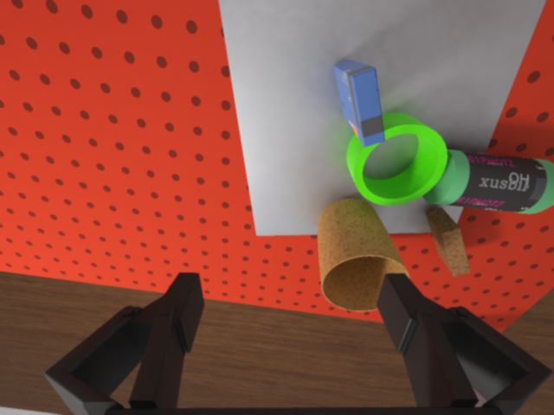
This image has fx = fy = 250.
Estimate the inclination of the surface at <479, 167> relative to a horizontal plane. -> 50 deg
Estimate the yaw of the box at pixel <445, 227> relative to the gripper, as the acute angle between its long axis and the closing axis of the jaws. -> 59 deg
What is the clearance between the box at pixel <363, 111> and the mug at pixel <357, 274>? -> 11.0 cm
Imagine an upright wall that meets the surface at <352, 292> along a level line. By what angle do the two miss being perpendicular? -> 90 deg
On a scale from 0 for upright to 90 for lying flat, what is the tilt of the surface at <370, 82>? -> 90 deg
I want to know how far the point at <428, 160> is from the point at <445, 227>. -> 9.7 cm
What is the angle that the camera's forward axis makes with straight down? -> 34 deg
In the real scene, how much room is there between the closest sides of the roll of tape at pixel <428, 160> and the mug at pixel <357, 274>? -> 2.2 cm
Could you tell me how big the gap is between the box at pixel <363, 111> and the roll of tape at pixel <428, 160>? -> 1.8 cm
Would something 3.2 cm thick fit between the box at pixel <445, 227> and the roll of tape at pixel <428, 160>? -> yep
